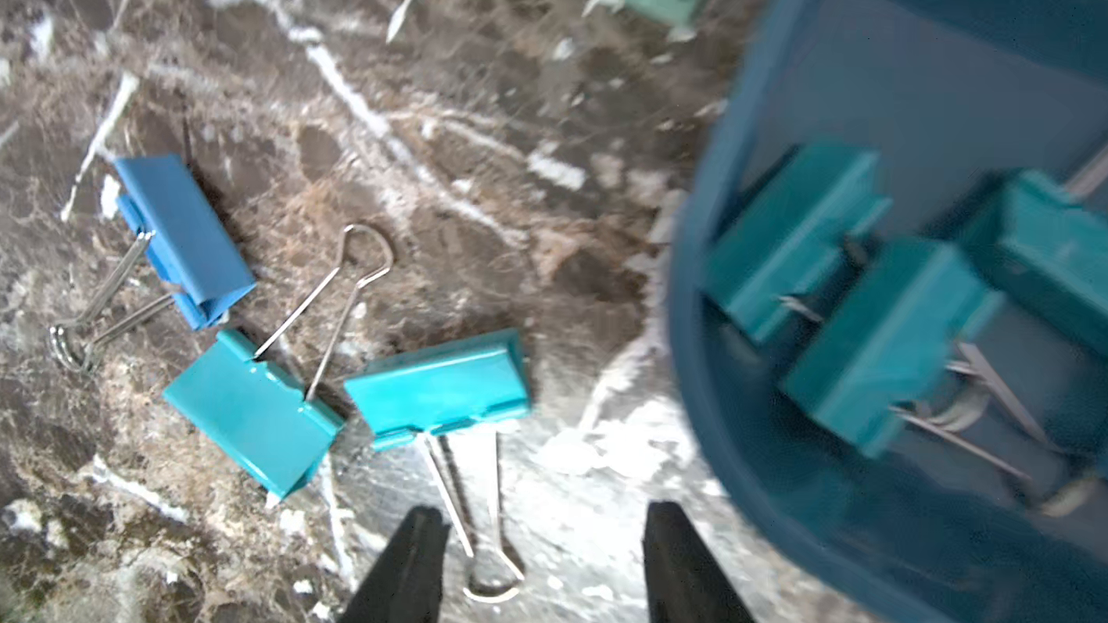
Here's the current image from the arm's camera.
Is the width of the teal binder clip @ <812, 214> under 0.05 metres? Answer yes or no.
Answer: Yes.
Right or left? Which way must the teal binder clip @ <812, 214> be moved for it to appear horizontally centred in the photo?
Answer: Left.
